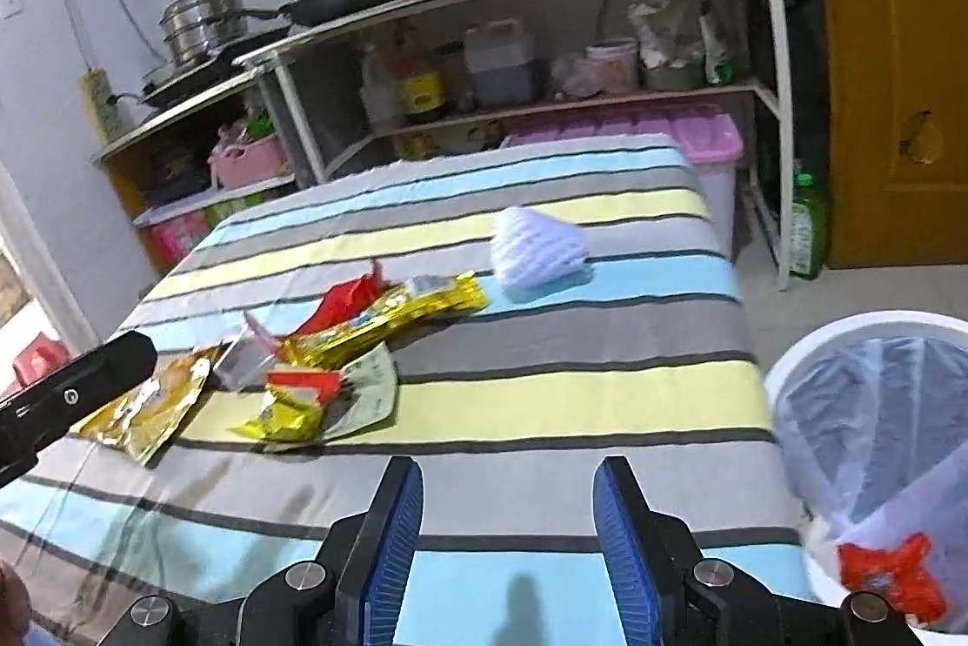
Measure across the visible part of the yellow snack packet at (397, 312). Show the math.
Actual size ≈ 12.9 cm
Opposite edges: (286, 359), (476, 280)
Size in pixels = sqrt((476 - 286)^2 + (359 - 280)^2) = 206 px
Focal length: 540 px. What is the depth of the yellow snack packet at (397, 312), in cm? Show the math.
Distance = focal length * actual size / size in pixels = 540 * 12.9 / 206 = 33.8 cm
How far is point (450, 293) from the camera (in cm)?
32.5
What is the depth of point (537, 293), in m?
0.33
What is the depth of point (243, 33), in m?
1.13
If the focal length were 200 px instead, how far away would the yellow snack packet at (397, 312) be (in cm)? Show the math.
Distance = focal length * actual size / size in pixels = 200 * 12.9 / 206 = 12.5 cm
